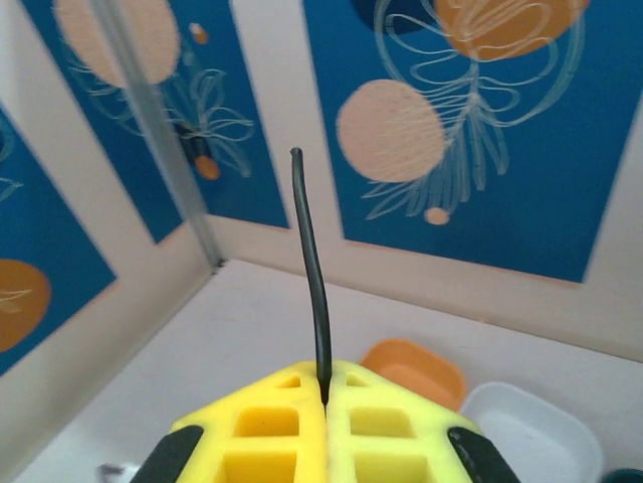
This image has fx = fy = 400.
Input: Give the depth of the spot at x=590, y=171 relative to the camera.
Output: Depth: 50.3 centimeters.
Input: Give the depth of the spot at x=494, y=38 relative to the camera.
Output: Depth: 46.5 centimeters.
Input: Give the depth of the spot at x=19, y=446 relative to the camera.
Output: Depth: 71.2 centimeters.
